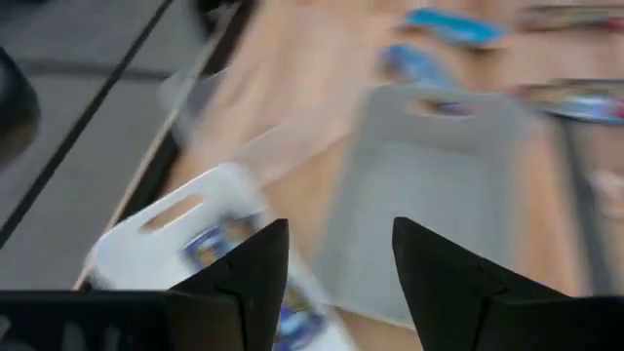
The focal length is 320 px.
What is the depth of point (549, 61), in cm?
36.8
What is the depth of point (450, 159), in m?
0.323
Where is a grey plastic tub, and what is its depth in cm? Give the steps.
Pixel: (430, 166)
Edges: (342, 177), (516, 231)
Span in the image = √((516 - 342)² + (231 - 177)²) = 182 px
Actual span ≈ 16.8 cm
Distance = focal length × actual span / span in the image = 320 × 16.8 / 182 = 29.5 cm
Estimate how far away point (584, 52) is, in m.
0.367
